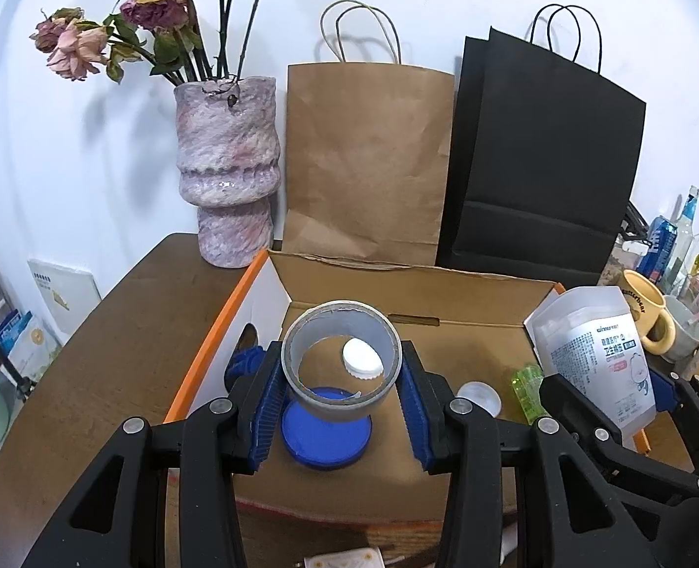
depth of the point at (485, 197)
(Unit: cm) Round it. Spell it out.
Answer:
Thirty centimetres
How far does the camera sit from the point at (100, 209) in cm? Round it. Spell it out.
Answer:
Forty-six centimetres
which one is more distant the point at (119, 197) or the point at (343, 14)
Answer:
The point at (119, 197)
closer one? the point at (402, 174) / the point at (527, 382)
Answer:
The point at (527, 382)
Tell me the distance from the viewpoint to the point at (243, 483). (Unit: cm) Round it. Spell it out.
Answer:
Seventeen centimetres
